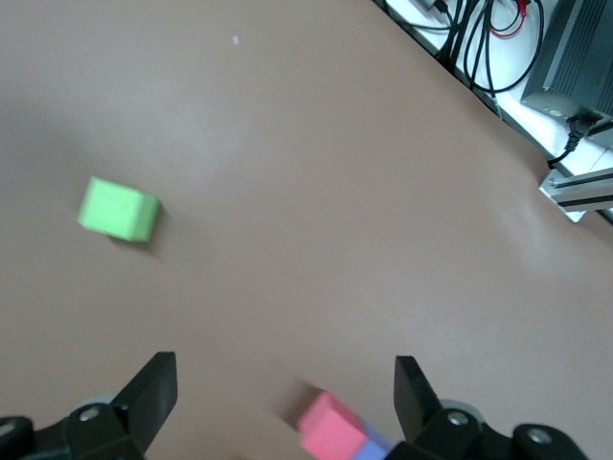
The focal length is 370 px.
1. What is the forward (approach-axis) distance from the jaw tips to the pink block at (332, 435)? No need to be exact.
11 in
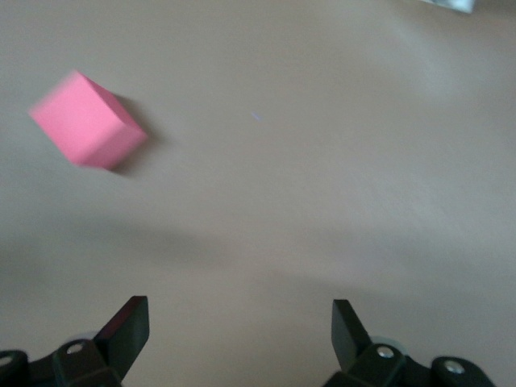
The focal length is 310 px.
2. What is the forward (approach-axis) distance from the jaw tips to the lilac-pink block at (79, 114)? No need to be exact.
5 in
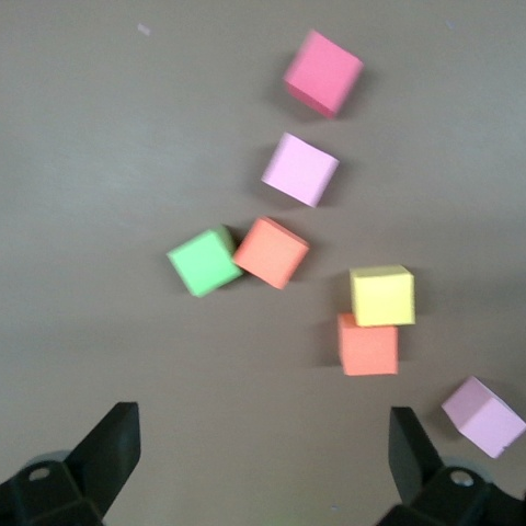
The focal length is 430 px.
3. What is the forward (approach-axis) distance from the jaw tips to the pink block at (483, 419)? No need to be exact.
13 in
